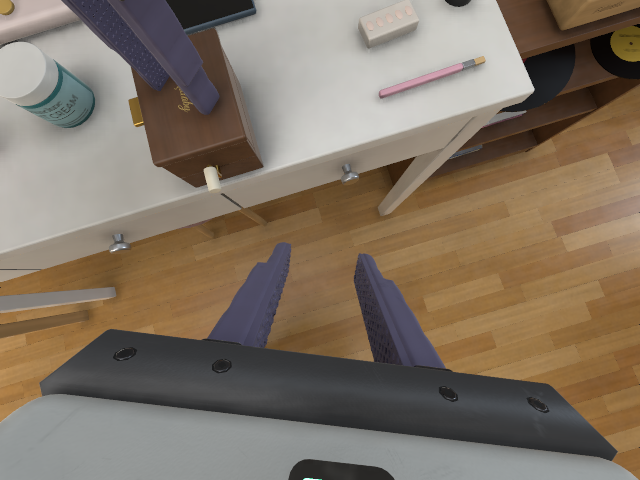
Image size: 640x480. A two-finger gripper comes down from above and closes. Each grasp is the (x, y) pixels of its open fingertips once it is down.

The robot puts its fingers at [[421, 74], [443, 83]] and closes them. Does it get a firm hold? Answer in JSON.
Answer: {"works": false, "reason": "slips"}

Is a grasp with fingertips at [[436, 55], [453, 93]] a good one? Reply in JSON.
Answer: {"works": true}

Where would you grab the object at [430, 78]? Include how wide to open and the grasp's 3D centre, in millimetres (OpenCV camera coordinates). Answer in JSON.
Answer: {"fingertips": [[427, 68], [436, 89]], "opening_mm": 30, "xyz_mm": [142, -204, 334]}

